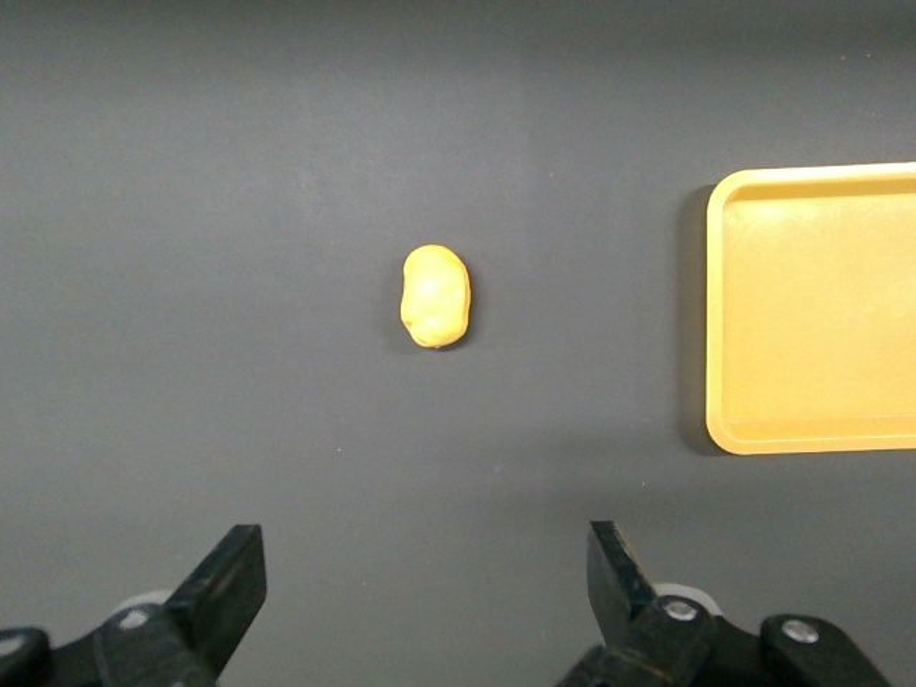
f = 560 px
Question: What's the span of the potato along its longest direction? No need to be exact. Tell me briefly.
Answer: Somewhere around 4 in.

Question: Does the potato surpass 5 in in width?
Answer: no

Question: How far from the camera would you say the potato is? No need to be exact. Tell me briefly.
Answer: Somewhere near 20 in.

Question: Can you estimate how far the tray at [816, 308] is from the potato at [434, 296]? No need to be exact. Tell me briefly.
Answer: Just about 14 in.

